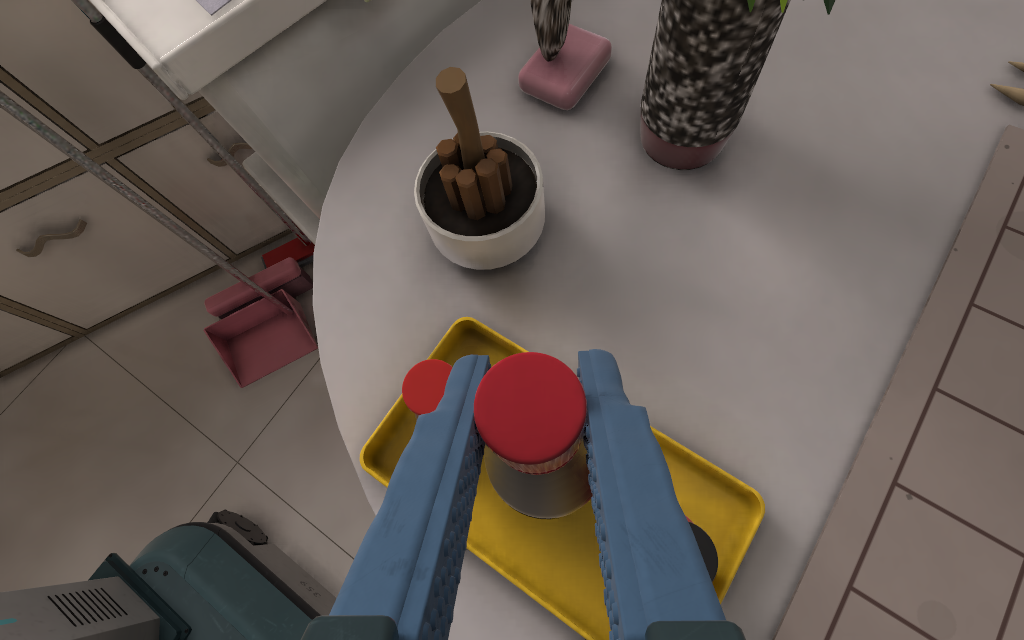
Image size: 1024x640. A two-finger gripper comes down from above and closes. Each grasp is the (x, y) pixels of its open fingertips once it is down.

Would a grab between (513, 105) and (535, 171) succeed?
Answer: No

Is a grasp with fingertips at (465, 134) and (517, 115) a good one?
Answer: No

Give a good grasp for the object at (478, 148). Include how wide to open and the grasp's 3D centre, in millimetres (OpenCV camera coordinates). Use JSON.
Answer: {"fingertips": [[430, 129], [492, 113]], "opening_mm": 39, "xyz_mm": [-31, -121, 318]}

